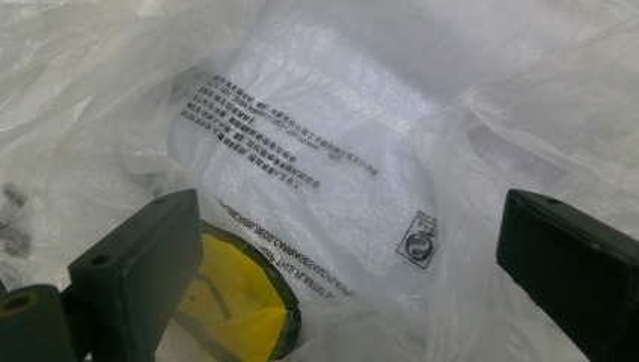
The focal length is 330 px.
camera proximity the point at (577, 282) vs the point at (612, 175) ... The point at (577, 282)
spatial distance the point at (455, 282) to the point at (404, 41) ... 11.8 cm
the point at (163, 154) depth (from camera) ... 15.2 cm
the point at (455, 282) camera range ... 13.1 cm
